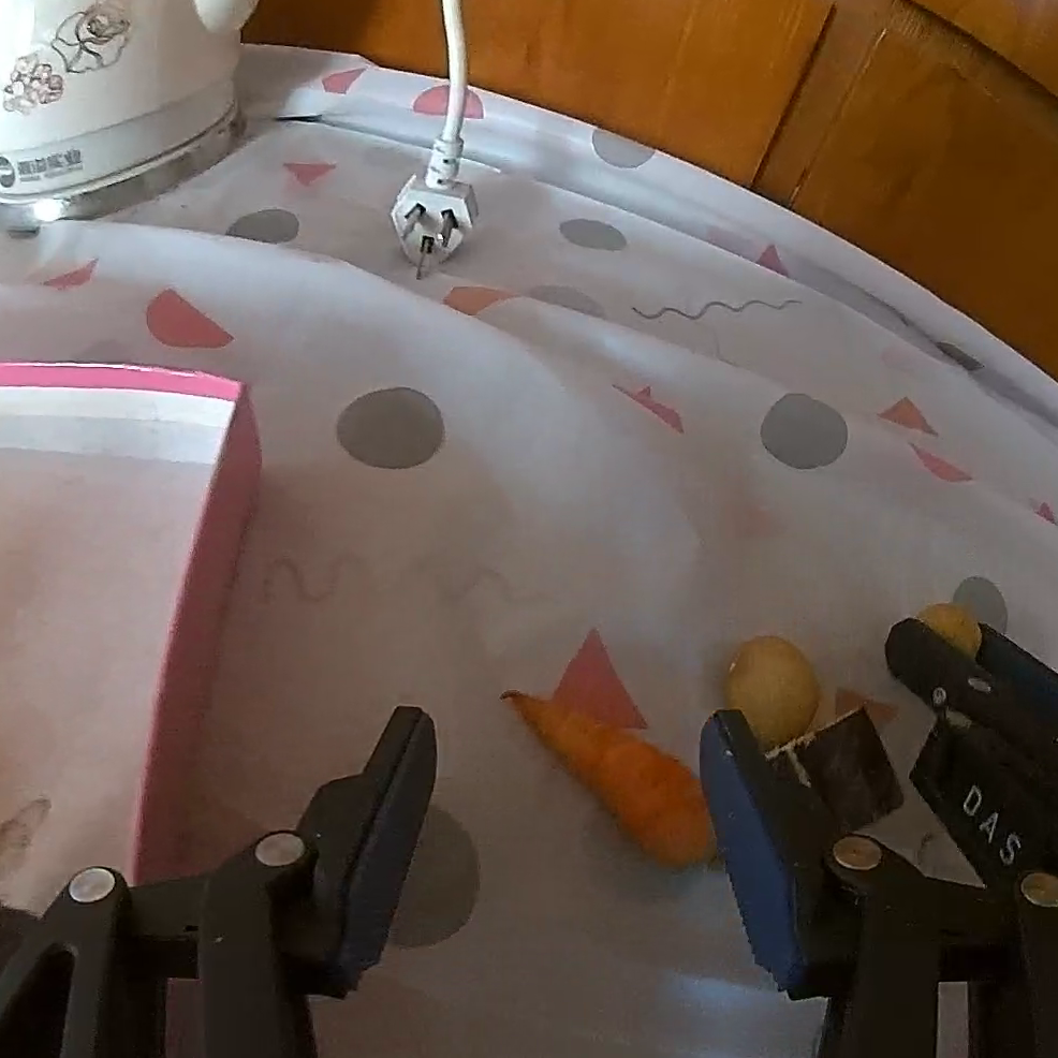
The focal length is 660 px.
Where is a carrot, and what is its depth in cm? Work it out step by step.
Pixel: (651, 791)
Opposite edges: (591, 791), (645, 741)
Apparent span = √((645 - 591)² + (791 - 741)²) = 74 px
Actual span ≈ 1.6 cm
Depth = focal length × actual span / apparent span = 660 × 1.6 / 74 = 14.3 cm
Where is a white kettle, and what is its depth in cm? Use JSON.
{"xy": [97, 74], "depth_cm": 16.4}
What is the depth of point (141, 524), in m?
0.142
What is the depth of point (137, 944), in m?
0.058
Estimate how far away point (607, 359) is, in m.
0.206
